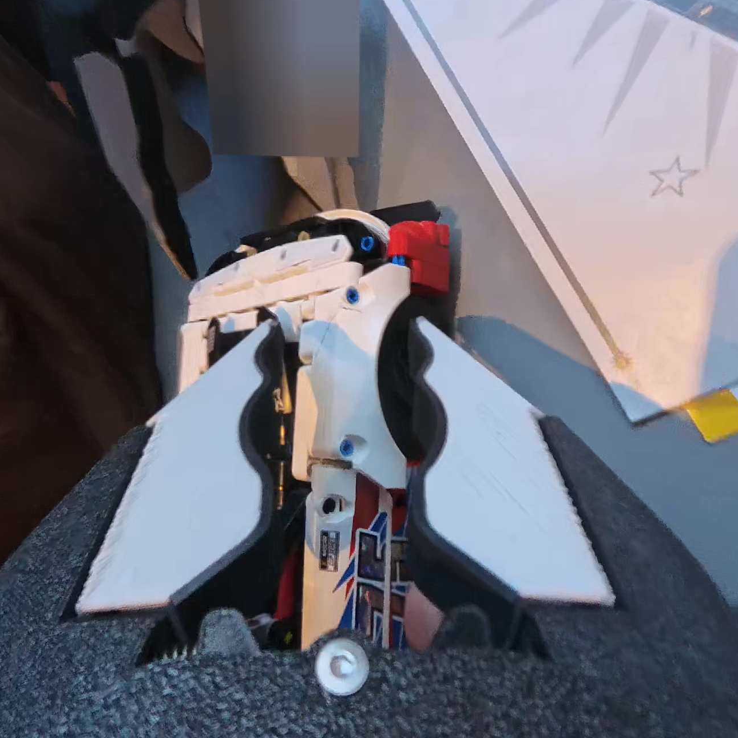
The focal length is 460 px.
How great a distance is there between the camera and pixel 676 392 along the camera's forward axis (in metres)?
0.132

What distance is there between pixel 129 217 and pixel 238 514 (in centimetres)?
36.0

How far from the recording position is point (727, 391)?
126 millimetres

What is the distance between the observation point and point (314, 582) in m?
0.140

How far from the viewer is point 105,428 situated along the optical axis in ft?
0.986

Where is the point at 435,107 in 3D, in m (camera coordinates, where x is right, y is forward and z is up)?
(0.027, 0.196, 0.110)

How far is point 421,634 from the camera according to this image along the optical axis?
5.75 inches

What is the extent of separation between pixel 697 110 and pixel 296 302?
0.129m

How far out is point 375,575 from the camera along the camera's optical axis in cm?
14.4

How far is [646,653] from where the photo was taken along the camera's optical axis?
0.192 ft

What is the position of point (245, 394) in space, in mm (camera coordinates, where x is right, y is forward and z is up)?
(-28, 100, -6)

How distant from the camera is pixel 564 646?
0.059 metres

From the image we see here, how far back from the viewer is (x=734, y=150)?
12.5 centimetres

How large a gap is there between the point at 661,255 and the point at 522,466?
0.088m

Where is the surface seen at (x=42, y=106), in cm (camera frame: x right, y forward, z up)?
(-21.7, 29.5, 17.4)

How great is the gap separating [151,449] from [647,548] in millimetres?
84
